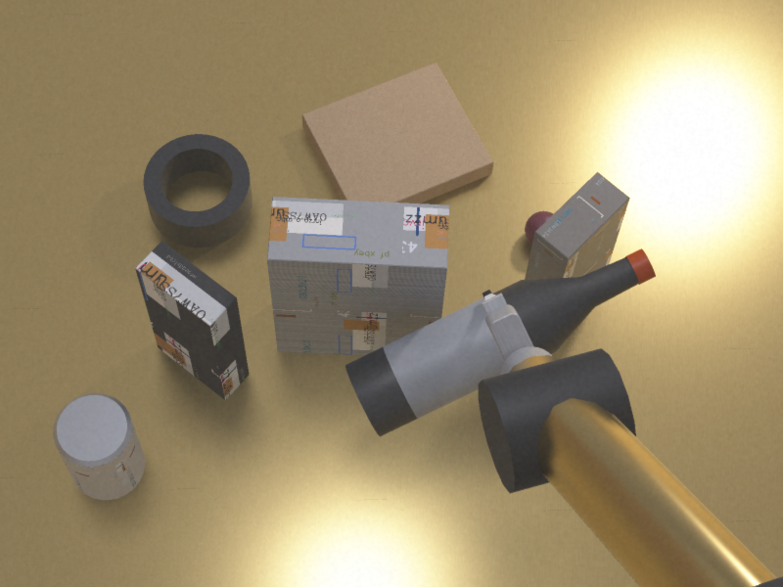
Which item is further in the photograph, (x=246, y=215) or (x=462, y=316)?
(x=246, y=215)

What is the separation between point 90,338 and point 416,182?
0.382m

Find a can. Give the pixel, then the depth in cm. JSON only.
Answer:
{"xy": [99, 446], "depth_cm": 148.6}

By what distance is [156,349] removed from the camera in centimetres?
164.8

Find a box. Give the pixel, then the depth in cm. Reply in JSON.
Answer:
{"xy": [354, 272], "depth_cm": 147.2}

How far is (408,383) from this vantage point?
58.12 inches

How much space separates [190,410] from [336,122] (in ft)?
1.175

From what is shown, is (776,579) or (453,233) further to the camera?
(453,233)

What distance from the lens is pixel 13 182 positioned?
1729mm

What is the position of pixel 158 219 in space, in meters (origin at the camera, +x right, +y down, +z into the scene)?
(-0.246, -0.078, 1.678)

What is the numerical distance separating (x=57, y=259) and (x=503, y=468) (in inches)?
26.34

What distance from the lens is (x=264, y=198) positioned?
67.99 inches

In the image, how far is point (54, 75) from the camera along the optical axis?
178.8 centimetres

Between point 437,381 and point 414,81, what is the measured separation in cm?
42.6

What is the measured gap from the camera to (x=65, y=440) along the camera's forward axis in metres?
1.488

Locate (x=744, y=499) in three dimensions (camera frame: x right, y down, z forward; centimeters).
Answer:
(35.3, 20.6, 159.1)

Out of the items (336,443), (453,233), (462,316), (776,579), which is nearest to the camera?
(776,579)

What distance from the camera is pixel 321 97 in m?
1.783

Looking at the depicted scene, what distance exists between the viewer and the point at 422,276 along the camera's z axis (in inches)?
57.98
